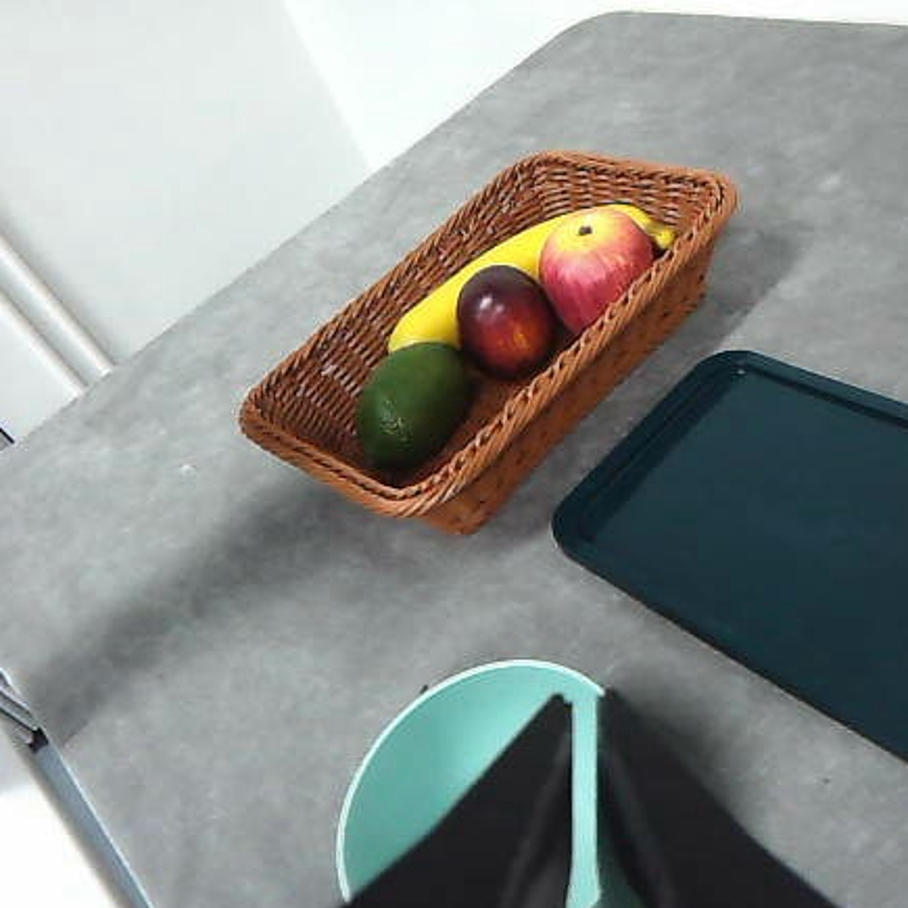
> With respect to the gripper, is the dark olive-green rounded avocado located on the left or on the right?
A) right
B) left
B
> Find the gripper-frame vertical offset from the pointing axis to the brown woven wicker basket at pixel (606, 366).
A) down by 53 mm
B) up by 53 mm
A
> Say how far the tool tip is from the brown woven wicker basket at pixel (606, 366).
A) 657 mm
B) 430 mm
B
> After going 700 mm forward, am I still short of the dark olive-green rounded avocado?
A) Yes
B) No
B
